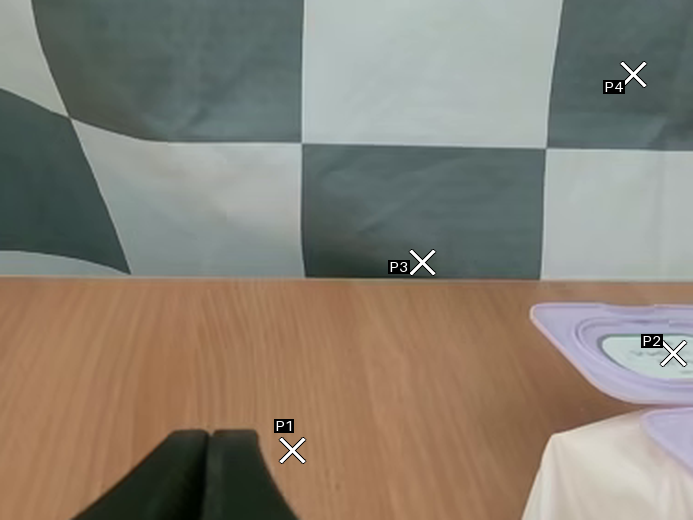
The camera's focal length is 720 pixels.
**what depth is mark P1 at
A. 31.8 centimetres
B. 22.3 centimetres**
A.

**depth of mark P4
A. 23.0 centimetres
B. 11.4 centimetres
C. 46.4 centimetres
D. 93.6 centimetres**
C.

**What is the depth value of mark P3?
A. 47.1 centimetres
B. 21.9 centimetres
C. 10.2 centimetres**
A.

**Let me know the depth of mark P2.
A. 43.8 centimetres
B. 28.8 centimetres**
B.

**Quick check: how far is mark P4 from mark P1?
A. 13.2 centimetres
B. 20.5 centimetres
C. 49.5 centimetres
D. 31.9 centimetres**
D.

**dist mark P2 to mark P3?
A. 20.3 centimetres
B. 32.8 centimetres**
A.

